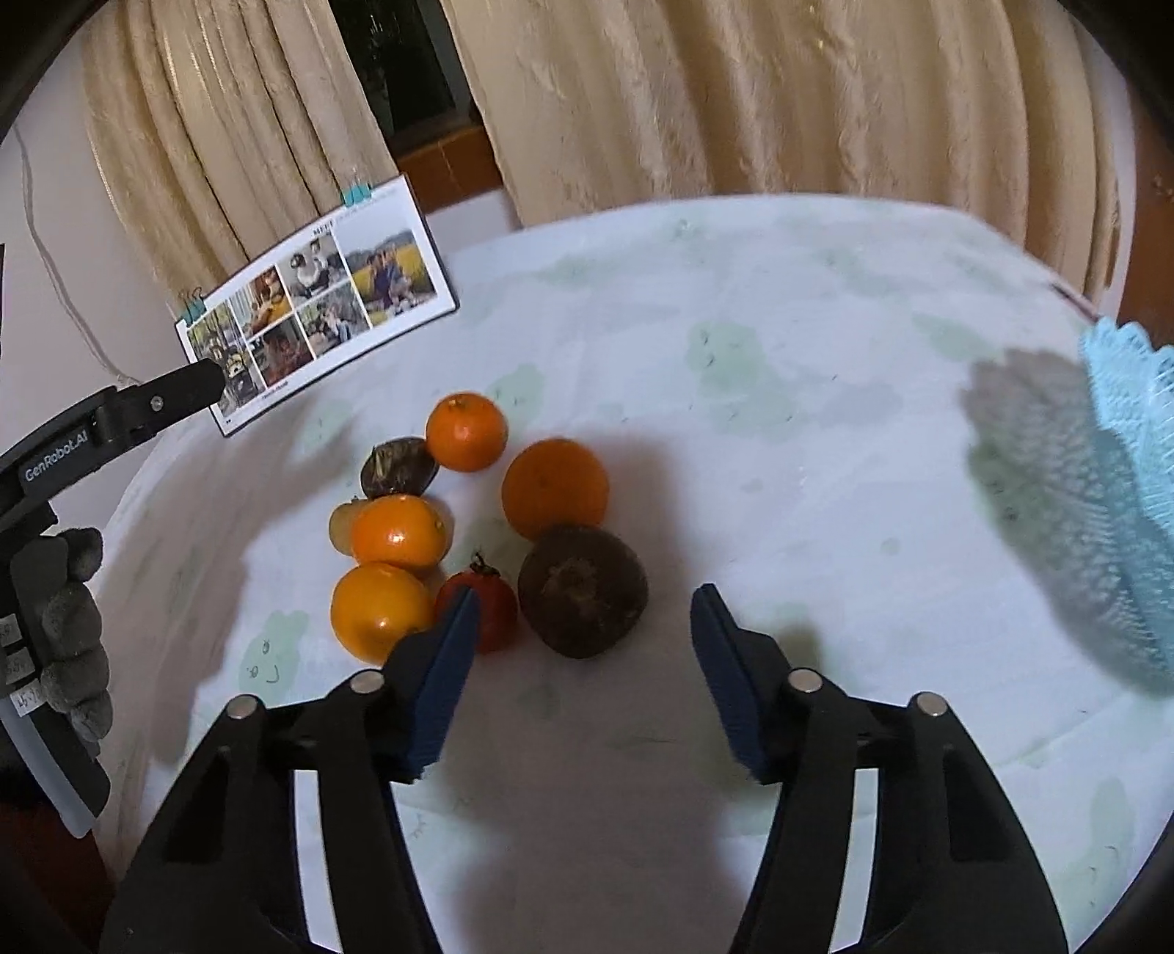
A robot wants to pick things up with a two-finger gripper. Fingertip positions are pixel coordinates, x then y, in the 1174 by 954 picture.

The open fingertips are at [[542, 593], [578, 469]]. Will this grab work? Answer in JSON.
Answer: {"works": false, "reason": "finger_hits_object"}

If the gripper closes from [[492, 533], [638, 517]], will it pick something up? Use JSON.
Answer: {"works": true}

